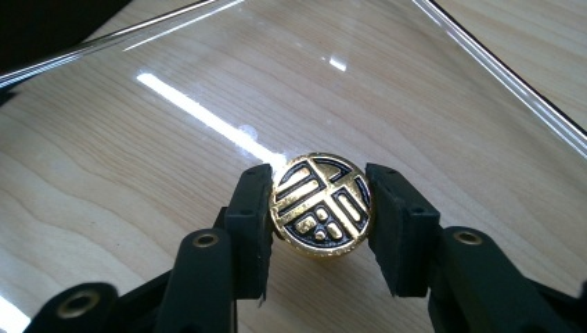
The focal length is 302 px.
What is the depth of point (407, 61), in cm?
16.7
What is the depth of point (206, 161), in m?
0.14
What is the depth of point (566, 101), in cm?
15.9
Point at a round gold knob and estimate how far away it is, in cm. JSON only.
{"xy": [320, 204], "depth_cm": 8.8}
